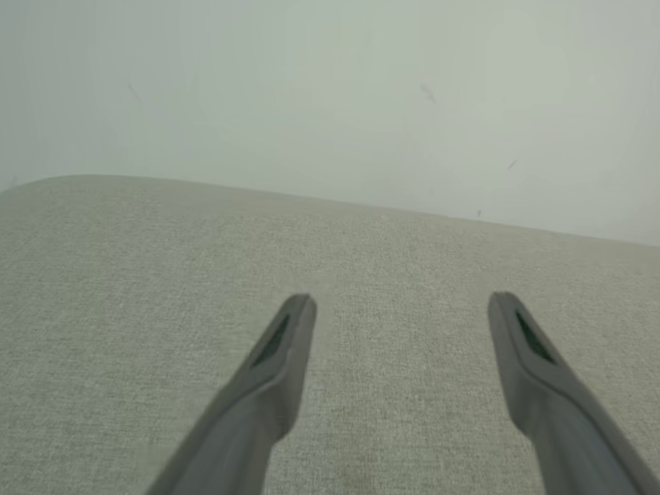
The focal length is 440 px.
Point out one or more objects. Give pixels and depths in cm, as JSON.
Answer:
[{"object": "pale wall", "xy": [391, 66], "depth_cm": 62.3}]

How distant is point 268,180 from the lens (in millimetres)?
726

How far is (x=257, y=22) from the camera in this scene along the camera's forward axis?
23.71 inches

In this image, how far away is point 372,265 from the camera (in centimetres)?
32.8

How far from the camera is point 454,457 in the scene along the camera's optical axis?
0.643 ft

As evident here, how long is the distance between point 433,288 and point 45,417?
0.225m

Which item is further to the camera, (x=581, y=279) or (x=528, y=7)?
(x=528, y=7)

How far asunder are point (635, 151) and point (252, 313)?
2.365 ft

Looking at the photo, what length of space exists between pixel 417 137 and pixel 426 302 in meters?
0.445

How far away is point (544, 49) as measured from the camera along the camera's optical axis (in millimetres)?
600

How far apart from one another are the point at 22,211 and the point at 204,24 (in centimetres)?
36.6

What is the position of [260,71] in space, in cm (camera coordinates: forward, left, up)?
(63.6, 9.9, 25.1)

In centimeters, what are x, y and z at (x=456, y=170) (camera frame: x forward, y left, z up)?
(70.6, -20.7, 12.7)

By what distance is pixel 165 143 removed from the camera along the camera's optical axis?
0.699 m

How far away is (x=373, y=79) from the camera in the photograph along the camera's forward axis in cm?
63.3

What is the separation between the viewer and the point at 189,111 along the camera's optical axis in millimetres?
672

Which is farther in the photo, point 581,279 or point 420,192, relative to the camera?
point 420,192

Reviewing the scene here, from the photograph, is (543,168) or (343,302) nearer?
(343,302)
